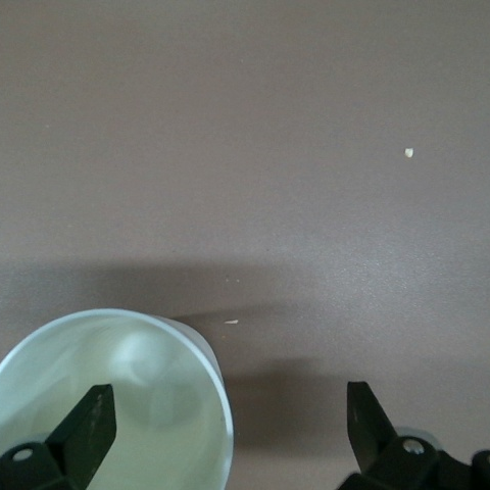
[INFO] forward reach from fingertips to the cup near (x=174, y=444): 1.7 cm
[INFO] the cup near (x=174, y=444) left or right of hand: left
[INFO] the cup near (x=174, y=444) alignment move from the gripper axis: 2.8 cm to the left and 3.6 cm down
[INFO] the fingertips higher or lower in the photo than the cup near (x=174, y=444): higher
